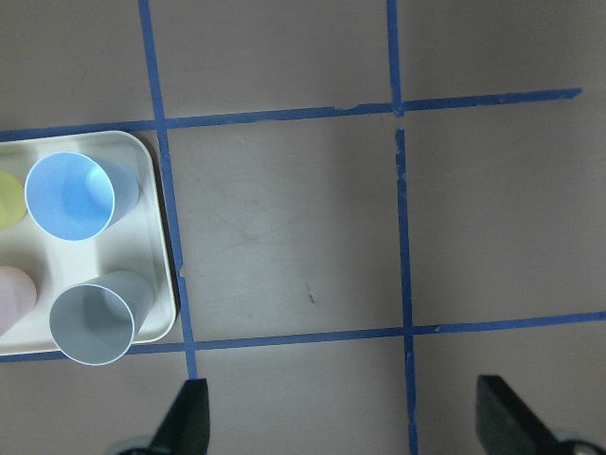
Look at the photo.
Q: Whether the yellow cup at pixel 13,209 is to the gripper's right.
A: No
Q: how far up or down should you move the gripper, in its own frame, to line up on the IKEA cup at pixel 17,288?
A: Down by 0.029 meters
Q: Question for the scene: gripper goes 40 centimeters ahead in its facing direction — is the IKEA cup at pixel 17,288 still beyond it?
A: No
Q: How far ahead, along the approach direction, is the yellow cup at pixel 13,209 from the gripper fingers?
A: Approximately 0.266 meters
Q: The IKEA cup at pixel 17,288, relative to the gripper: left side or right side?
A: Left
